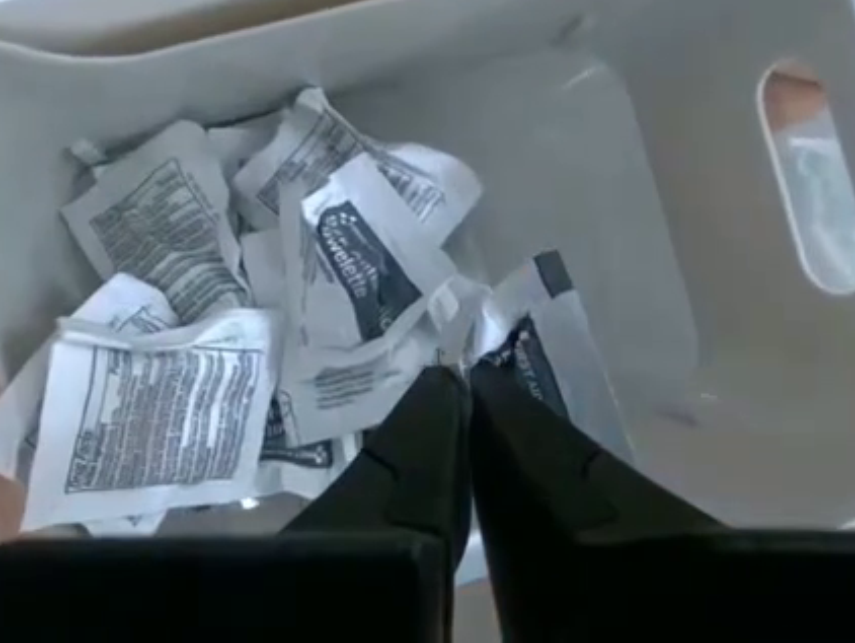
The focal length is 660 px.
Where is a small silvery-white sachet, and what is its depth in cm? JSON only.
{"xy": [152, 422], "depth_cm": 14.3}
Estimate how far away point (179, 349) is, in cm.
14.5
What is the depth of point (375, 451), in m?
0.07
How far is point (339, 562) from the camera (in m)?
0.04
